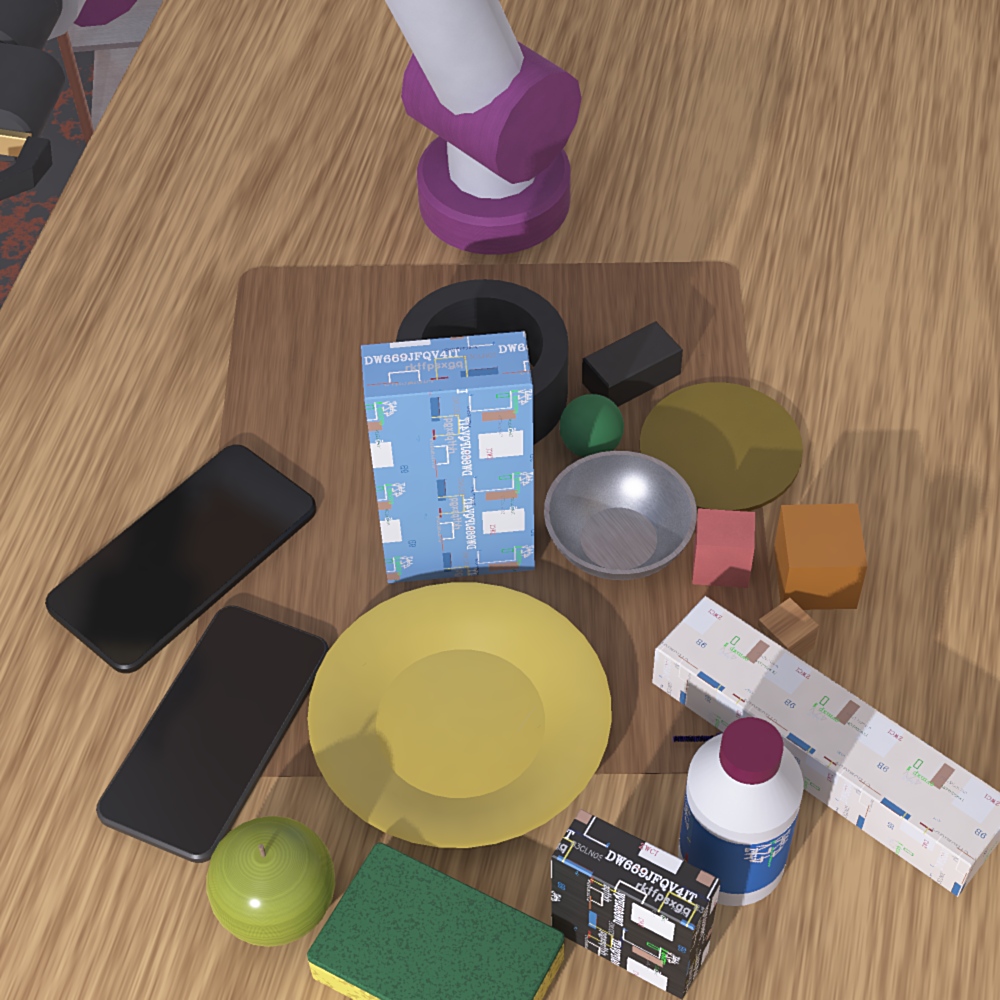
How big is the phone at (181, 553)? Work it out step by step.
Real size: about 16.0 cm
Opposite edges: (81, 641), (277, 471)
Apparent size = sqrt((277 - 81)^2 + (641 - 471)^2) = 259 px
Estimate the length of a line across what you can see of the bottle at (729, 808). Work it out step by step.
Real size: about 5.5 cm
Opposite edges: (685, 800), (795, 822)
Apparent size = sqrt((795 - 685)^2 + (822 - 800)^2) = 112 px
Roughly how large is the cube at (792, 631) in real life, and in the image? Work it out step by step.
Real size: about 3.2 cm
Opposite edges: (771, 611), (811, 649)
Apparent size = sqrt((811 - 771)^2 + (649 - 611)^2) = 55 px
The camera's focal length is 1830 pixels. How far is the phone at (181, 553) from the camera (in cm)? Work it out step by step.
Distance = focal length * real size / apparent size = 1830 * 16.0 / 259 = 113.1 cm
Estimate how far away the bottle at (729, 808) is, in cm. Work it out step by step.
Distance = focal length * real size / apparent size = 1830 * 5.5 / 112 = 89.9 cm
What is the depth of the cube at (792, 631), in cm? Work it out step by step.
Distance = focal length * real size / apparent size = 1830 * 3.2 / 55 = 106.5 cm
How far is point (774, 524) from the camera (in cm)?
110.5
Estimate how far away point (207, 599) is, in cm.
107.1
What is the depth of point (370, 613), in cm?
105.0
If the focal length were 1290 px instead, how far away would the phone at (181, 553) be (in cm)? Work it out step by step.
Distance = focal length * real size / apparent size = 1290 * 16.0 / 259 = 79.7 cm
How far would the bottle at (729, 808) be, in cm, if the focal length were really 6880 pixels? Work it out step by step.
Distance = focal length * real size / apparent size = 6880 * 5.5 / 112 = 337.9 cm
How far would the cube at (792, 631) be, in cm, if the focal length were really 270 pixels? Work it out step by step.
Distance = focal length * real size / apparent size = 270 * 3.2 / 55 = 15.7 cm
